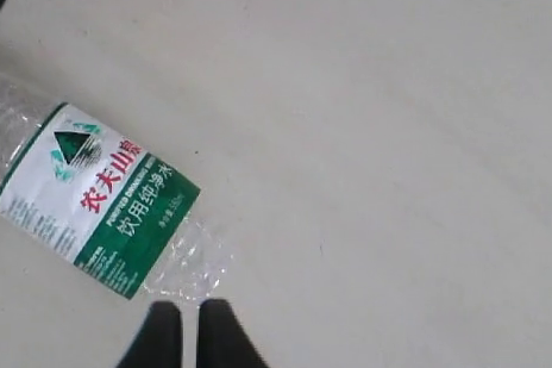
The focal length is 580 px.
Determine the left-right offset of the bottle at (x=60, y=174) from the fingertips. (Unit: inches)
2.7 in left

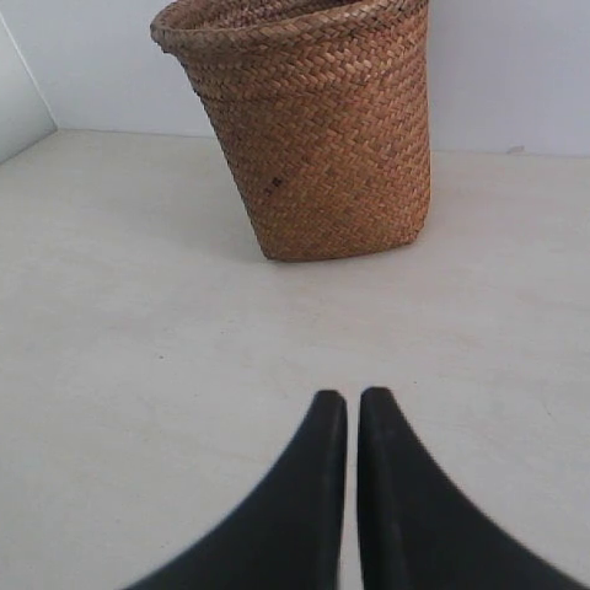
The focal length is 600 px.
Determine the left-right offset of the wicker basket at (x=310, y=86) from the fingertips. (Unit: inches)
1.2 in left

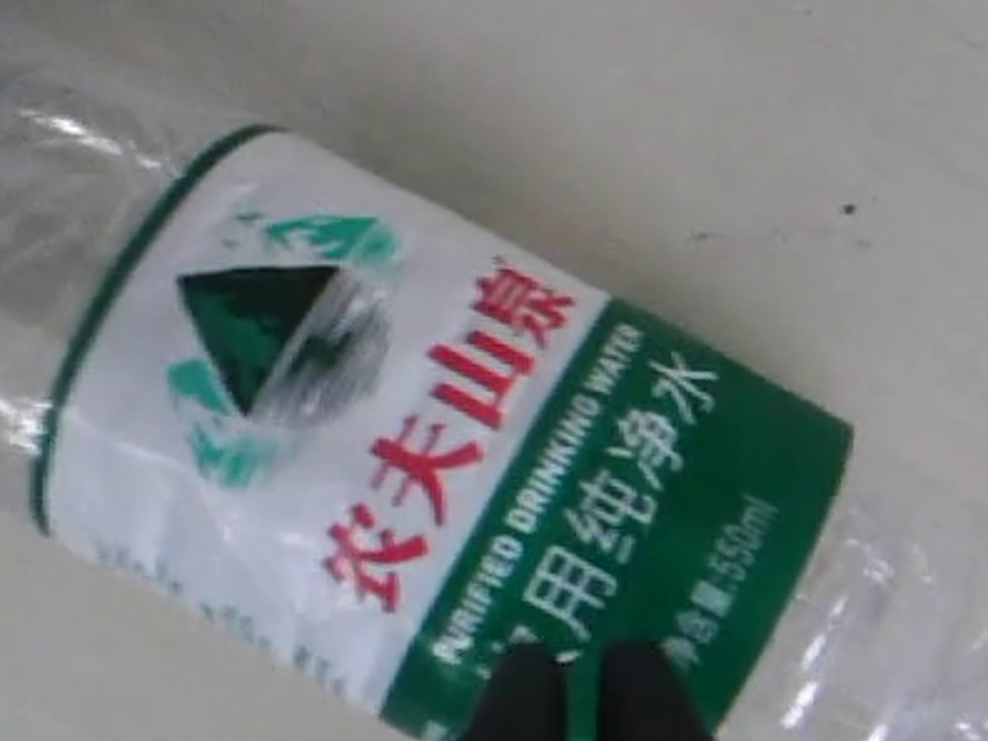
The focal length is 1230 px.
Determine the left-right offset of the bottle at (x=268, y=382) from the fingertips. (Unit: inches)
1.6 in left

